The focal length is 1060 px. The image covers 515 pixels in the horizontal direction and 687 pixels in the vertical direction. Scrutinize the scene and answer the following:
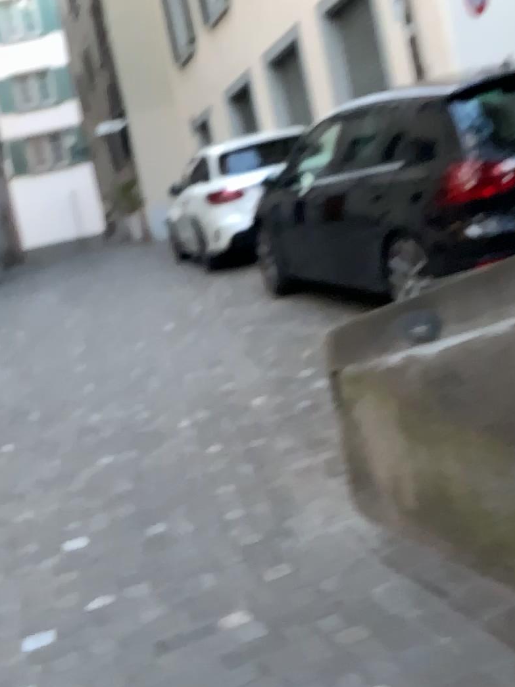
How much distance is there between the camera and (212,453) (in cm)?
440

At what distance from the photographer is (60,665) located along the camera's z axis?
2918 mm

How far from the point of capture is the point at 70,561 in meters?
3.61

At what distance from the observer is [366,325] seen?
11.0 feet

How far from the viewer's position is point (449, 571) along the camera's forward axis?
299 centimetres

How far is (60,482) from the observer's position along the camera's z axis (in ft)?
14.7

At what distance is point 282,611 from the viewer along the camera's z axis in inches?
117

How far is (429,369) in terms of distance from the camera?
308cm

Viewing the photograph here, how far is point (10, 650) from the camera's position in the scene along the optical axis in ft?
10.0
